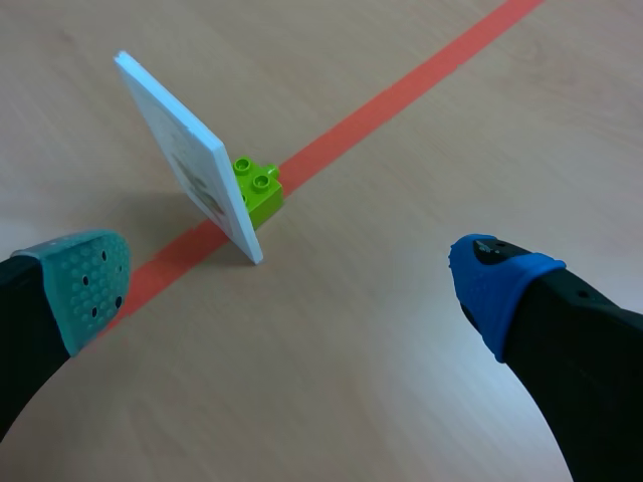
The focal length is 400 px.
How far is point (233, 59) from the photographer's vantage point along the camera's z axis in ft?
0.947

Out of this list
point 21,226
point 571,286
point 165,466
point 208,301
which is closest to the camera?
point 571,286

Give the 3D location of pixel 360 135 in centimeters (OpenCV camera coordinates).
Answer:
(2.1, -6.8, 25.5)

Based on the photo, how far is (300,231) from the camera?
0.748 feet

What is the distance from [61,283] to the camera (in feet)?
0.296

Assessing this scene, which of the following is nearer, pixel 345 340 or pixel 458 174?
pixel 345 340

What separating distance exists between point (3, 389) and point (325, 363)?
137 millimetres

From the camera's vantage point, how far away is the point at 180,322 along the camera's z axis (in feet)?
0.682

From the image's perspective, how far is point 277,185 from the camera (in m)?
0.218

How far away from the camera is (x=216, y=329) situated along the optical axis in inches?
8.09

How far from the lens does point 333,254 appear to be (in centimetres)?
22.1

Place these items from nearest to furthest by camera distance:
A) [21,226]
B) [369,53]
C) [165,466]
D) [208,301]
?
[165,466] → [208,301] → [21,226] → [369,53]

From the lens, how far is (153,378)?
7.72 inches

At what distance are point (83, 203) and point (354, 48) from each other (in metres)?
0.213

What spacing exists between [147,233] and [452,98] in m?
0.215

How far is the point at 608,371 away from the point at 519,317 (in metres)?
0.024

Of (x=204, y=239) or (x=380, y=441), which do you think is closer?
(x=380, y=441)

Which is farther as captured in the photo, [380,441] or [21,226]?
[21,226]

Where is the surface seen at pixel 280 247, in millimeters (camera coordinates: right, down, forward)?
(-27, 5, 224)

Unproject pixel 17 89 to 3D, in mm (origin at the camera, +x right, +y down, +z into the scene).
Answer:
(-227, -110, 284)

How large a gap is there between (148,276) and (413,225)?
0.153 metres

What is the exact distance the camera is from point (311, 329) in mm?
204

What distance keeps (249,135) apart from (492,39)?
0.193 m
